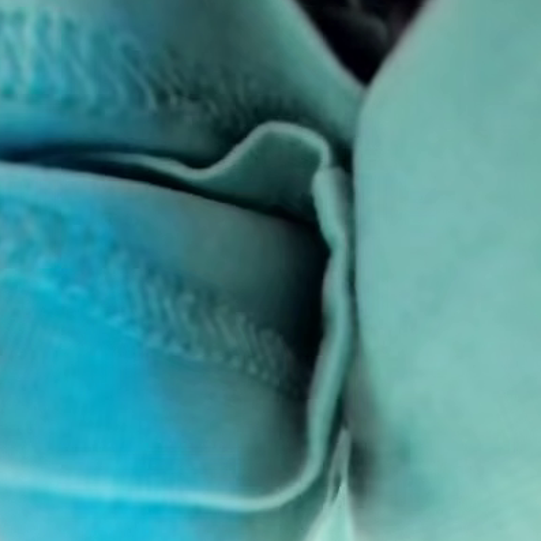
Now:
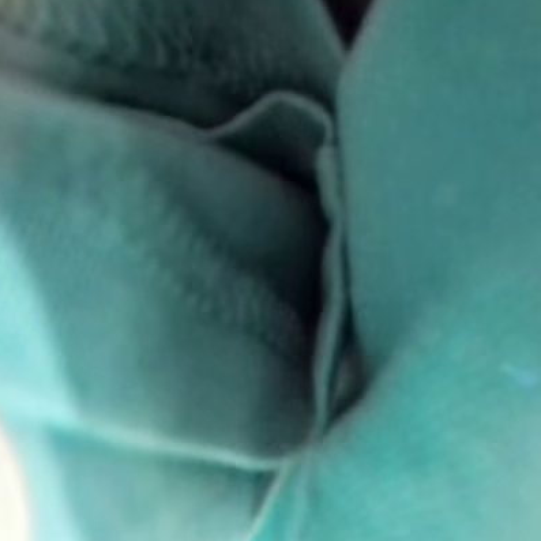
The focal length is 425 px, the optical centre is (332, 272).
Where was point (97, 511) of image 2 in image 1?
out of view
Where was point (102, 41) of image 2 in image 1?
moved
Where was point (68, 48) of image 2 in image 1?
moved
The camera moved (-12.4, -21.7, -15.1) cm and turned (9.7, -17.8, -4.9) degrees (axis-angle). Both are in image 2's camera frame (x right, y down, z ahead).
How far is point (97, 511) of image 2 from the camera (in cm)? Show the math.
In image 1: out of view, so can't triangulate
Depth ≈ 5.1 cm
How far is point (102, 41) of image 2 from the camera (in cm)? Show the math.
In image 1: it moved, so can't triangulate
Depth ≈ 5.4 cm
